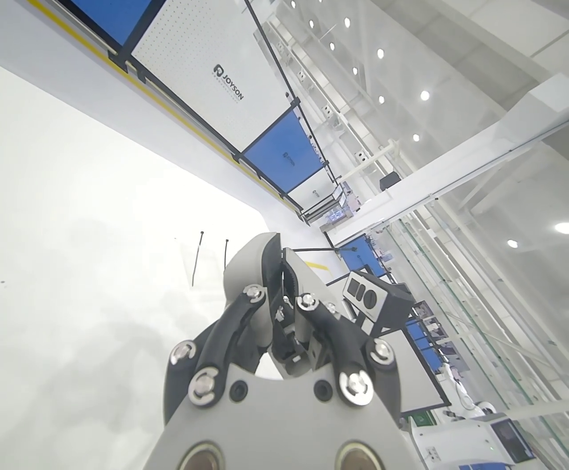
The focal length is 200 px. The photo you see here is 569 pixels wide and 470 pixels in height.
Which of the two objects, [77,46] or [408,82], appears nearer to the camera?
[77,46]

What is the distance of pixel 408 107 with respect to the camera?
3336mm

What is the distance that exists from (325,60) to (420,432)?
6437 millimetres

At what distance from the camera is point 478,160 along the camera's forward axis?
2114 mm

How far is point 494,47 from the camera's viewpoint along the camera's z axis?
6.918 ft

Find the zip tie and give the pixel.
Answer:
(314,250)

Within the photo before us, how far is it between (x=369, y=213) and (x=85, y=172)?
10.071 ft

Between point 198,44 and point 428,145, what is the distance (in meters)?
3.62

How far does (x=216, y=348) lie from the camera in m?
0.07

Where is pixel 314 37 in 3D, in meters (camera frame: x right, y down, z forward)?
(0.810, -4.308, 4.280)

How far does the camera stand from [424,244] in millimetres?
3850

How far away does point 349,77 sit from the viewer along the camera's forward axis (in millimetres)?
4221

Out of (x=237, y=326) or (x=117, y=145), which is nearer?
(x=237, y=326)

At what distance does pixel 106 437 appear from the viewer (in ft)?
0.58

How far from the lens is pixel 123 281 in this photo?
24.9 cm

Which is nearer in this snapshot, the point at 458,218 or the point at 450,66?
the point at 450,66

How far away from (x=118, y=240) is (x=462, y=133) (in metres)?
4.02

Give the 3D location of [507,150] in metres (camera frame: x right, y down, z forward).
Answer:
(2.285, -0.856, 1.958)
